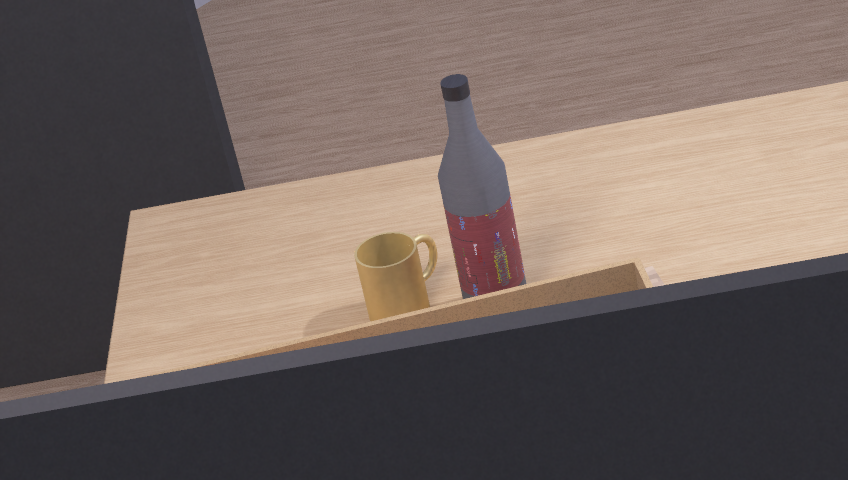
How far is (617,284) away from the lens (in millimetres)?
2077

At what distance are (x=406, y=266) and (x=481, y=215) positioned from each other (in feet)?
0.410

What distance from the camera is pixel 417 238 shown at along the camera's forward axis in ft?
7.161

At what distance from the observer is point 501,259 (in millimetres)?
2096

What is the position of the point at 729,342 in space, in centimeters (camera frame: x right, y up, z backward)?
(21.0, -7.1, -128.2)

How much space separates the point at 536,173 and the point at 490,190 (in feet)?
1.199

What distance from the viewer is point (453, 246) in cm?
210.9

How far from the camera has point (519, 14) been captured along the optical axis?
429.1cm

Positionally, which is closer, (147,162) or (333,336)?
(333,336)

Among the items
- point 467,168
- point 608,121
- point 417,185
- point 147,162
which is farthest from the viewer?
point 608,121

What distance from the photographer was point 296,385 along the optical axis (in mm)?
1283

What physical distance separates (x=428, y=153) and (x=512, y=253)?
174.9 centimetres

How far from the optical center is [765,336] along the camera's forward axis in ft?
4.203

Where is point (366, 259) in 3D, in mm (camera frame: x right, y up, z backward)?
(-67, -23, -2185)

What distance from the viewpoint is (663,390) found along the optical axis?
1302mm

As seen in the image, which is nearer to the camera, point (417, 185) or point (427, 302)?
point (427, 302)

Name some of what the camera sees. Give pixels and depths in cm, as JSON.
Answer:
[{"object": "mug", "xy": [394, 273], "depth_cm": 212.9}]

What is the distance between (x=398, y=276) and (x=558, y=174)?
0.352 m
